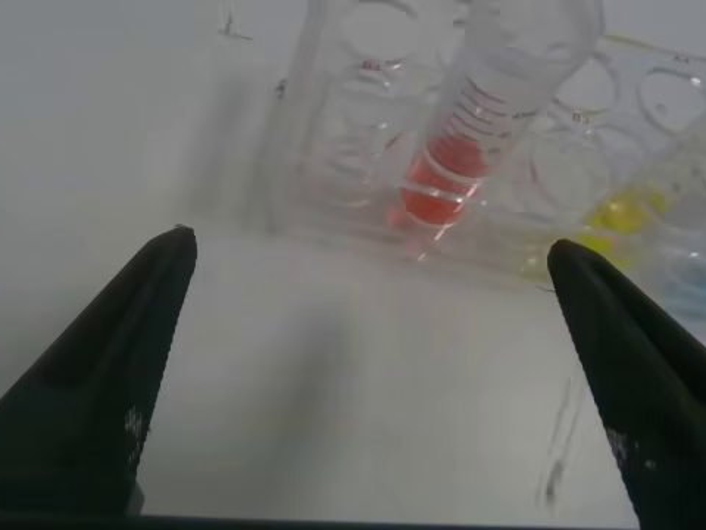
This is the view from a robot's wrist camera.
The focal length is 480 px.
Tell me the distance from the viewpoint to the surface at (x=136, y=284). Answer: 0.094 metres
Estimate the camera's range to the surface at (x=331, y=125). Answer: 0.232 metres
How far is the surface at (x=331, y=125) from the surface at (x=16, y=118)? Answer: 0.150 metres
If I'm looking through this camera, how far away is the surface at (x=624, y=364)? Answer: 0.092 metres
Is the surface at (x=536, y=171) or the surface at (x=63, y=296) the nearer one? Answer: The surface at (x=63, y=296)
